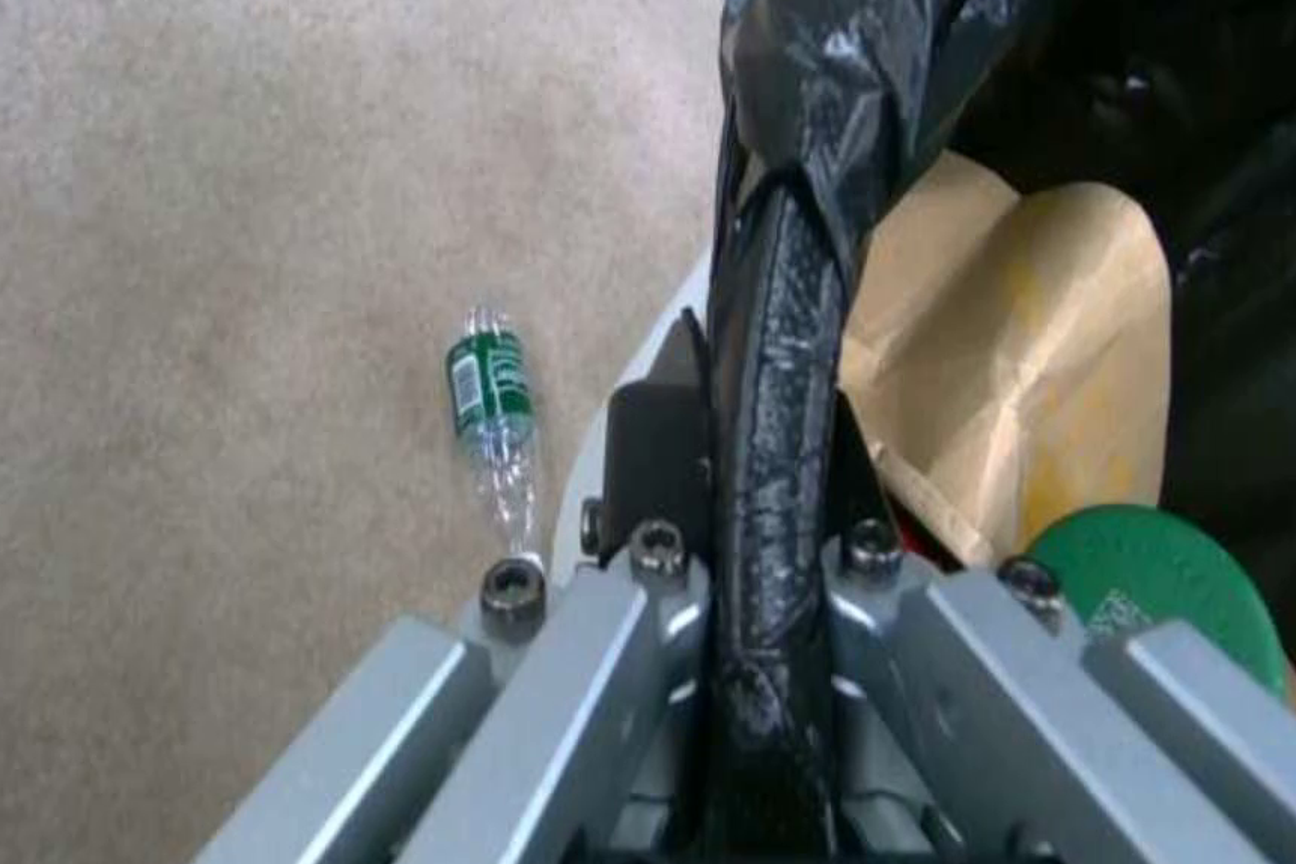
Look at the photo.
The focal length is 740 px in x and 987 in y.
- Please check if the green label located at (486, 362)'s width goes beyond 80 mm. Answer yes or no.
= no
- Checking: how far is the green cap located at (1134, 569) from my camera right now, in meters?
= 0.121
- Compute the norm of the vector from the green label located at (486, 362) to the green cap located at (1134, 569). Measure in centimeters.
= 48.1
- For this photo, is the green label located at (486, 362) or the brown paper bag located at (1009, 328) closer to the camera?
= brown paper bag
